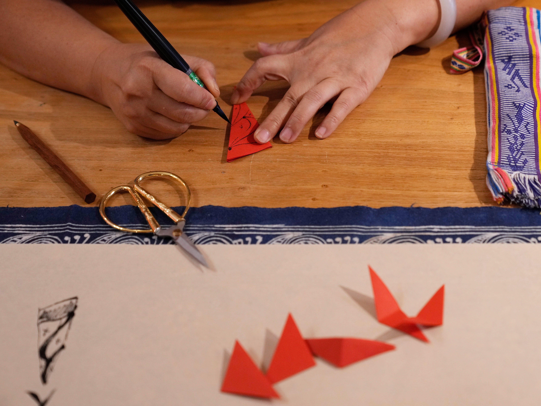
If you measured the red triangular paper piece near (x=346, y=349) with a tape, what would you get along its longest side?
About 56 mm.

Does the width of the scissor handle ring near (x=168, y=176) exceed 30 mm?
Yep.

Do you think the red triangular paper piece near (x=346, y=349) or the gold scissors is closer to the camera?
The red triangular paper piece sits closer.

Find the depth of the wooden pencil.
Roughly 449 mm.

